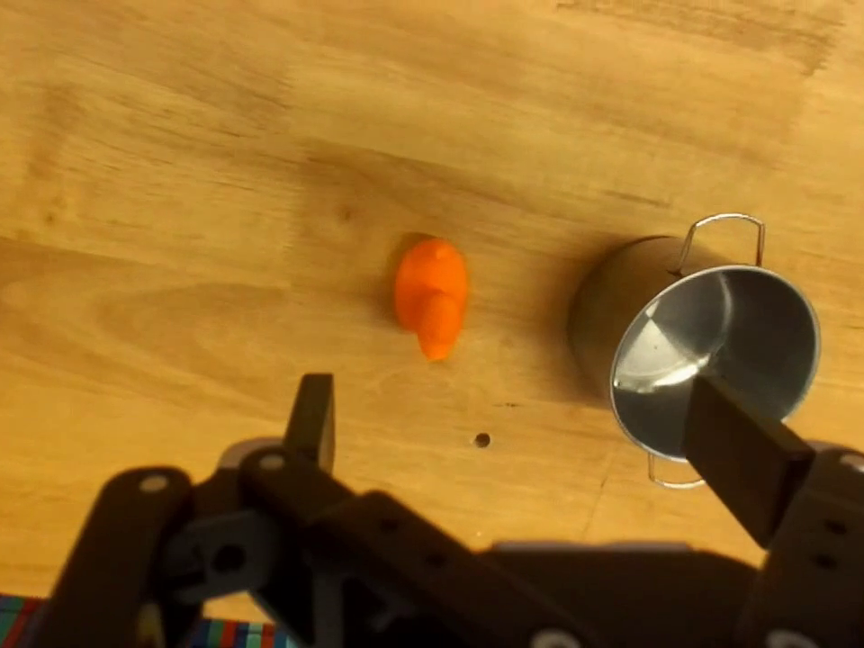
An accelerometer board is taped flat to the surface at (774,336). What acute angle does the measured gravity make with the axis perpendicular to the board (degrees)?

about 75 degrees

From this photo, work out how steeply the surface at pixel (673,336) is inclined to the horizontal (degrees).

about 6 degrees

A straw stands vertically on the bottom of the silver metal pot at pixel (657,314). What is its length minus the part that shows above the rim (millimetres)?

about 60mm

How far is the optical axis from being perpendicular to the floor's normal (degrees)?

about 68 degrees

